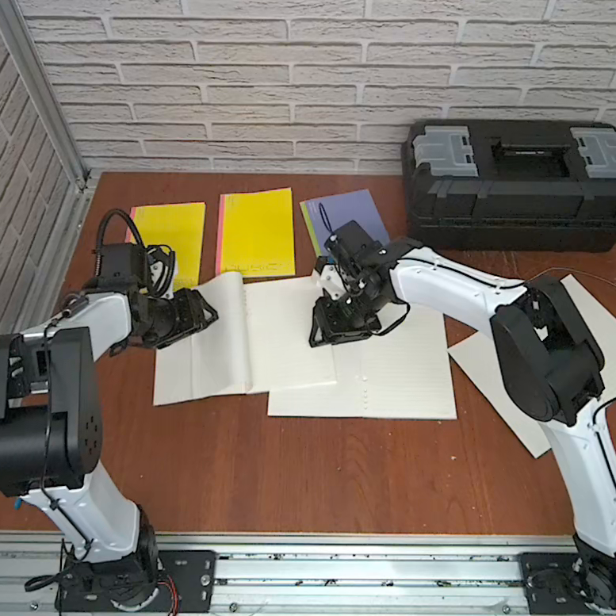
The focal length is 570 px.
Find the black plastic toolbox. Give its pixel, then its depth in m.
(471, 185), 0.987 m
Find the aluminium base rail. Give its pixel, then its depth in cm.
(261, 582), 77.2 cm
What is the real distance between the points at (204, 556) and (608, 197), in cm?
84.5
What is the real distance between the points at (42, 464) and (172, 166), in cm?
86.7
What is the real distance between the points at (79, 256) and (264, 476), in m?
0.561
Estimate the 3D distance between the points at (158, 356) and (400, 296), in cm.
44.8
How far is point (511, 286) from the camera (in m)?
0.624
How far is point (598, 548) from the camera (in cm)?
64.9
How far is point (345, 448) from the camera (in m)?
0.876
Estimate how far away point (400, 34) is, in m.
1.023
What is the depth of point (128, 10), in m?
0.986
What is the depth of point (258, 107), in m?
1.147
